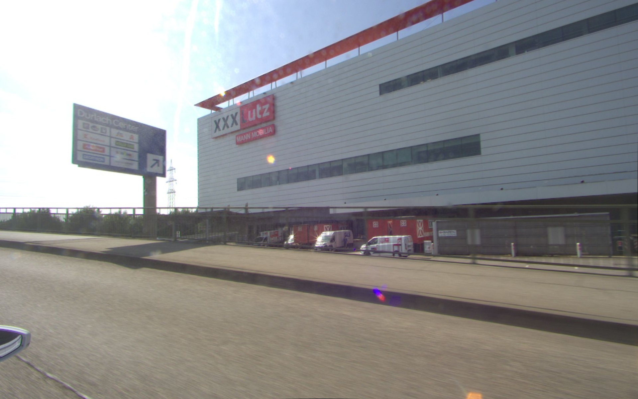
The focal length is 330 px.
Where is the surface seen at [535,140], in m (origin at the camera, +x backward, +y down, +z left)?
(-35.19, -6.79, -23.25)

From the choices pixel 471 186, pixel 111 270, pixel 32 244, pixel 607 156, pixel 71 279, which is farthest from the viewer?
pixel 471 186

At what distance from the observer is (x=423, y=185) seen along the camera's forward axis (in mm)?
42273

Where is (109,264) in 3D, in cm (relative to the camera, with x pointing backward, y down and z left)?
(-837, 144, 540)

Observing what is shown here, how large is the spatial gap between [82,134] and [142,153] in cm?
215

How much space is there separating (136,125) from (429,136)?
1440 inches

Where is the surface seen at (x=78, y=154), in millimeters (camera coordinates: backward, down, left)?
(-11001, -1672, 8114)

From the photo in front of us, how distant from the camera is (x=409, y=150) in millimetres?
43663

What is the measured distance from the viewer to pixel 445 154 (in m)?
40.7

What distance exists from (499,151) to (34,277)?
134 feet

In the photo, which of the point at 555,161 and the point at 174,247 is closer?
the point at 174,247

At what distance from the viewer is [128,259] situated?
823cm

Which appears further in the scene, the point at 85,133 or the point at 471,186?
the point at 471,186

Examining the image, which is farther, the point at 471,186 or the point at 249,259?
the point at 471,186

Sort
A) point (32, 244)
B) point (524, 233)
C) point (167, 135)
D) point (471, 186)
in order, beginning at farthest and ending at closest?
point (471, 186)
point (524, 233)
point (167, 135)
point (32, 244)

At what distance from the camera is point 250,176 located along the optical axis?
62.0 metres

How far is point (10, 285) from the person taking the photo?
6.27 metres

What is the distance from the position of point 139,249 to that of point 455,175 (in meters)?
37.8

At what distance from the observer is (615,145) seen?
31318 mm

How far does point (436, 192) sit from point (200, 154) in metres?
52.3

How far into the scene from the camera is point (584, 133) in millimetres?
32742

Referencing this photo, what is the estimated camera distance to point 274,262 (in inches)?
291

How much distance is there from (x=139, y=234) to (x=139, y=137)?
3.74 metres
